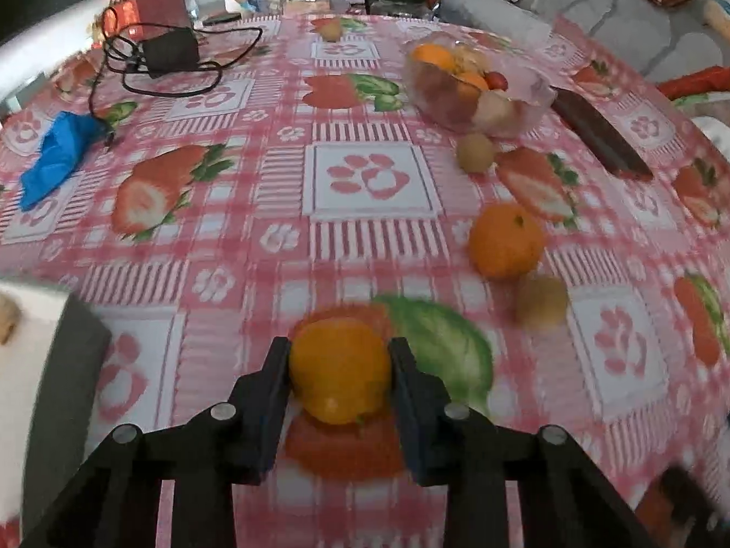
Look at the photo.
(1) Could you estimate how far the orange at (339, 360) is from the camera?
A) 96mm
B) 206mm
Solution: A
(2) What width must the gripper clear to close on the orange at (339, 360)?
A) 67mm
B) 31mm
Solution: B
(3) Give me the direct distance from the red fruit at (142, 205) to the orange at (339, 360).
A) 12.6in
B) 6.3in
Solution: B
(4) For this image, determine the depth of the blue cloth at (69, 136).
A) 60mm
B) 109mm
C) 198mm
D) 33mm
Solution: C
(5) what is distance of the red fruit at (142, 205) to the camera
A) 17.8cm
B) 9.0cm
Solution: A
